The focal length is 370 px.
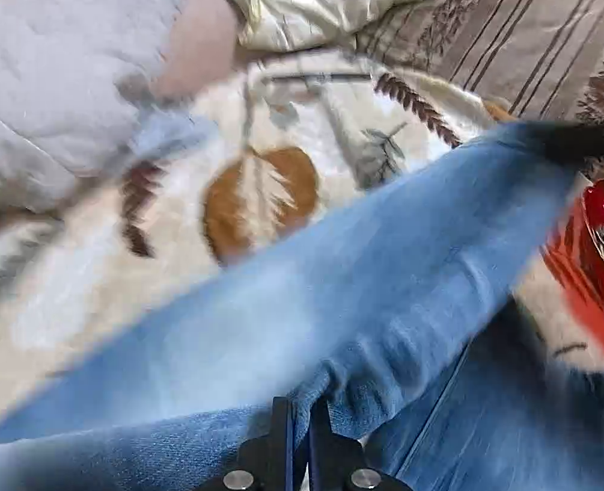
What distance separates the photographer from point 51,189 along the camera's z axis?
281mm

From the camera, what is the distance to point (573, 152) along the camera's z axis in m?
0.13

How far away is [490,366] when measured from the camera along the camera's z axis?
0.568 feet

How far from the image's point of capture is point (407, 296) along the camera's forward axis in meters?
0.13

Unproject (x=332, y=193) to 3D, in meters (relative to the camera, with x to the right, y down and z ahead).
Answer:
(0.026, -0.045, 0.314)

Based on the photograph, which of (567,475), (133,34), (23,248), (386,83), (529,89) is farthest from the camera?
(386,83)

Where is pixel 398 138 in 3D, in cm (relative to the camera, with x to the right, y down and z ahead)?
(10.3, -11.8, 38.0)

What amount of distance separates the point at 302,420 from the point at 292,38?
1.896ft

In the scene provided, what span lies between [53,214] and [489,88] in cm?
54.1

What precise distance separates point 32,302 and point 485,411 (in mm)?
319

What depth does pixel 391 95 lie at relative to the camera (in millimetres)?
459

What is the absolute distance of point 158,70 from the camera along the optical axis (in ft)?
1.25

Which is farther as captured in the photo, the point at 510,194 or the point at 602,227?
the point at 602,227

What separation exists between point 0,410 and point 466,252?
29.0cm

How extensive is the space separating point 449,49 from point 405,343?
511mm

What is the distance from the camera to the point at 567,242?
0.919 ft

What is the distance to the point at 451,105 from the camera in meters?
0.43

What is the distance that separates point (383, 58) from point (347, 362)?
55.7 cm

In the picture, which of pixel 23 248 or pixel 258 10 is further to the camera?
pixel 258 10

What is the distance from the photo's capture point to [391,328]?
12.7 cm

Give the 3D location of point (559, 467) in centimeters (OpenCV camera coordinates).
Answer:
(14.5, 11.2, 13.8)

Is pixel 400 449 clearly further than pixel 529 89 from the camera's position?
No

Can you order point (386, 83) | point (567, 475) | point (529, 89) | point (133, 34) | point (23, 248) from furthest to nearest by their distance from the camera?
1. point (386, 83)
2. point (529, 89)
3. point (133, 34)
4. point (23, 248)
5. point (567, 475)
